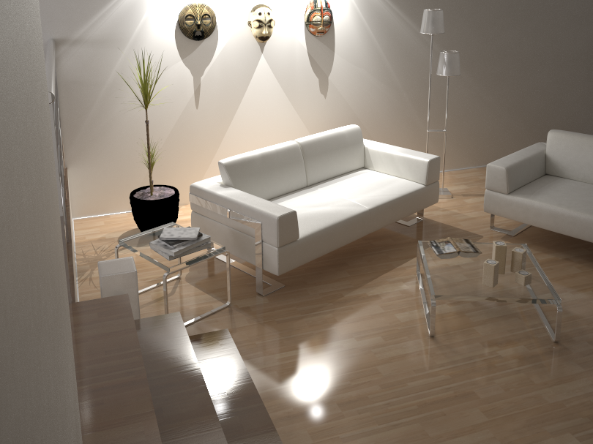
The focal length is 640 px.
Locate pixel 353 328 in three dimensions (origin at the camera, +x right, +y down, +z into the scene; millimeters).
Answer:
(326, 600, 3836)

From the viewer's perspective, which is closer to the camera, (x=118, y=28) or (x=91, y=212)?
(x=118, y=28)

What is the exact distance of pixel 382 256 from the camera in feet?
15.4

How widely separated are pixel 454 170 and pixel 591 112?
1.77 meters

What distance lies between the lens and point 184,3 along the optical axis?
16.4 feet

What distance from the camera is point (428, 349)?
143 inches

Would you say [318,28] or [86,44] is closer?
[86,44]

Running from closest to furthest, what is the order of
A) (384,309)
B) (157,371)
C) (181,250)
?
(157,371)
(181,250)
(384,309)

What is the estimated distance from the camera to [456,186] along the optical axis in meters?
6.07

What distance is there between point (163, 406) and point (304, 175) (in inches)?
96.7

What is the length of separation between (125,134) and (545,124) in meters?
4.32

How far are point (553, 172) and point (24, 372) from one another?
5.15m

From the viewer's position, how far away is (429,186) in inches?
197

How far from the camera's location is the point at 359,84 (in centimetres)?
582

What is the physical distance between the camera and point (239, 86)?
543 centimetres

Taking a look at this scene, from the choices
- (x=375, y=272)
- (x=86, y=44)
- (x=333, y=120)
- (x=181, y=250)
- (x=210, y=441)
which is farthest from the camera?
(x=333, y=120)

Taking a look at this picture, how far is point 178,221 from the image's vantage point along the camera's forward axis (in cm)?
532

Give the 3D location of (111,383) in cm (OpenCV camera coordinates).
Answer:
(-72, 62, 262)

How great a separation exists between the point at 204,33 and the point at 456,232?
2581mm

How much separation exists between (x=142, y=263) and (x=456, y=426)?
244 centimetres

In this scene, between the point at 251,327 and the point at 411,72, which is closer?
the point at 251,327

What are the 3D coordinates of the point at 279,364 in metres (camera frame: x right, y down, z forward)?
(-0.09, 0.74, 3.51)

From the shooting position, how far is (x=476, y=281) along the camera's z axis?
3.81 meters
